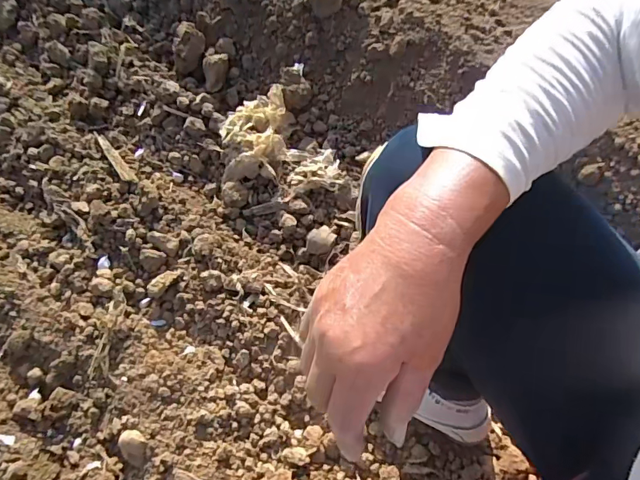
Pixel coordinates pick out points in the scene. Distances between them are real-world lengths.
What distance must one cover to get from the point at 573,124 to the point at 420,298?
0.134 meters

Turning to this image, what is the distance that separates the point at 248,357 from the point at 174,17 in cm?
68.7

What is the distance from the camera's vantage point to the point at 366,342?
227 mm

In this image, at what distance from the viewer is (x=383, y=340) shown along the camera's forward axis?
0.226m

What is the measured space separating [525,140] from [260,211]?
0.548 metres

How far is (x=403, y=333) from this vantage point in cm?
22.7

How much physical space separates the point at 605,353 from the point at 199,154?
2.162 ft

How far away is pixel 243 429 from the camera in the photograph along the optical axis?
604 millimetres

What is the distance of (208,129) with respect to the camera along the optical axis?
0.795 m

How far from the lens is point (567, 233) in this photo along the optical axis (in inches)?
16.51

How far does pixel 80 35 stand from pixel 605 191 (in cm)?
99.7

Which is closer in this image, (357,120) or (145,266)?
(145,266)

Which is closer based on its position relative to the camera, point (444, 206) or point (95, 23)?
point (444, 206)

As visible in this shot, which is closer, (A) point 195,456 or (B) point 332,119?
(A) point 195,456

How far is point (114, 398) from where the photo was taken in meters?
0.608

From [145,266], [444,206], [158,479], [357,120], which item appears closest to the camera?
[444,206]

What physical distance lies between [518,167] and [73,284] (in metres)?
0.658

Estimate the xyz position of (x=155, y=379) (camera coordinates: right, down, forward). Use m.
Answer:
(-0.227, 0.192, 0.614)

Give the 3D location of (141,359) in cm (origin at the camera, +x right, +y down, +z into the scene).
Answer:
(-25.3, 16.8, 63.0)

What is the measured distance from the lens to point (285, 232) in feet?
2.408

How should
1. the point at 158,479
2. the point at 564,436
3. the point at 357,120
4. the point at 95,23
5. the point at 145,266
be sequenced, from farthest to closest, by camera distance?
1. the point at 95,23
2. the point at 357,120
3. the point at 145,266
4. the point at 158,479
5. the point at 564,436

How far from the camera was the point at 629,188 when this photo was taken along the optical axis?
0.652m

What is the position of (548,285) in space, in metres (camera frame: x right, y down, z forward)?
(0.222, 0.044, 0.433)
